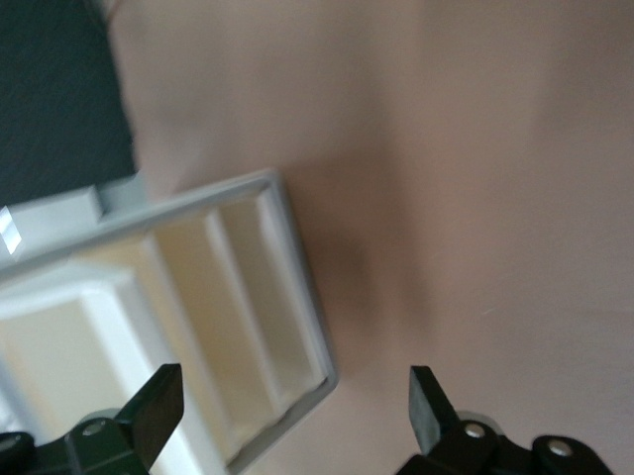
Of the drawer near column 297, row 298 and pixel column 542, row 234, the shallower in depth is pixel column 542, row 234.
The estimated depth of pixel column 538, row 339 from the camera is 272 millimetres.
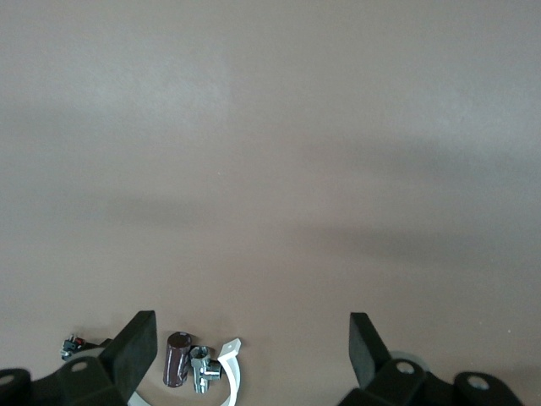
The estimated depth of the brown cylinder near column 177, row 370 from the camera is 401 millimetres.
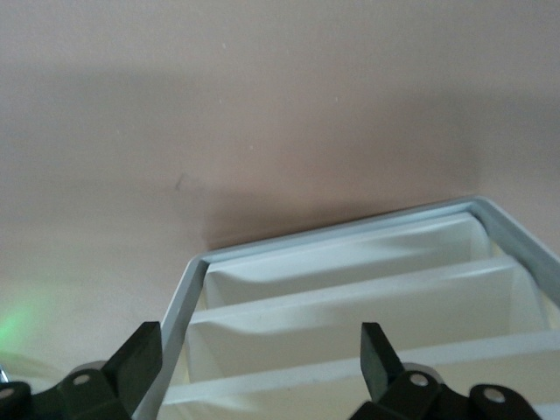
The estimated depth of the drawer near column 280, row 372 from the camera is 204 millimetres.
